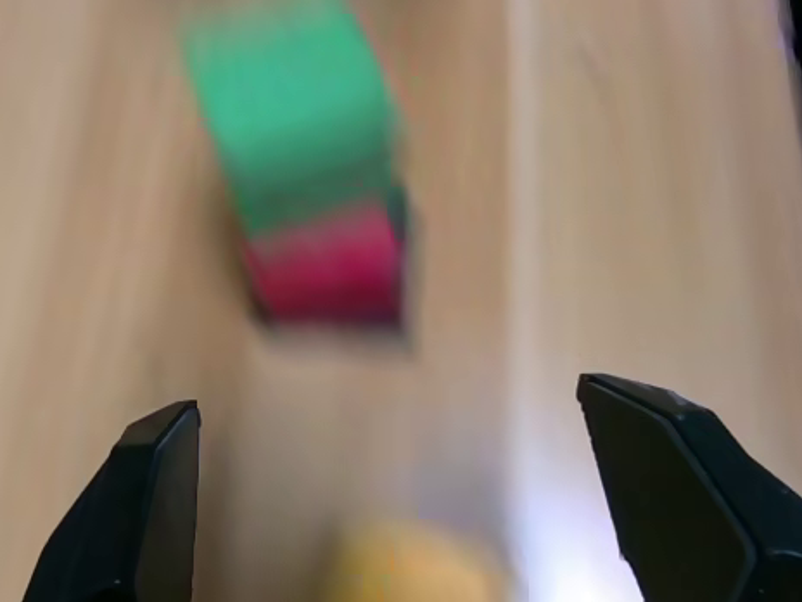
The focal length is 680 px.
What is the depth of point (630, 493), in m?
0.106
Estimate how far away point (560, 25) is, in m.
0.244
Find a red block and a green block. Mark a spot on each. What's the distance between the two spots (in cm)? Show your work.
Red block: pixel (332, 268), depth ≈ 19.4 cm
Green block: pixel (294, 96), depth ≈ 16.1 cm
Offset across the image ≈ 3.7 cm
Depth offset = 19.4 - 16.1 = 3.3 cm
Straight-line distance = sqrt(offset across the image^2 + depth offset^2) = sqrt(3.7^2 + 3.3^2) = 5.0 cm
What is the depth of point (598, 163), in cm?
22.9
